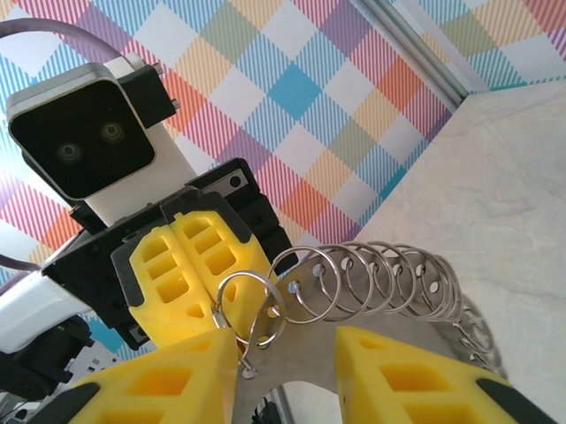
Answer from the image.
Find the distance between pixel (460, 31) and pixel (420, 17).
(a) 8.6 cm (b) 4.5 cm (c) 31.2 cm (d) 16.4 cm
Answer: (a)
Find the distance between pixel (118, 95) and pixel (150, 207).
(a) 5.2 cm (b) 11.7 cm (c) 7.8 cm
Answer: (a)
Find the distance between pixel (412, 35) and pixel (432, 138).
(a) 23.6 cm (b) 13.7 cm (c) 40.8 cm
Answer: (a)
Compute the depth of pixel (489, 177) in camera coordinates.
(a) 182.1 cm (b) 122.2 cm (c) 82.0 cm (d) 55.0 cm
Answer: (d)
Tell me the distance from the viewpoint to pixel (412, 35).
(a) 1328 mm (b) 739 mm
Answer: (b)
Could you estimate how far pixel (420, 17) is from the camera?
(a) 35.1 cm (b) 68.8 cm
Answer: (b)
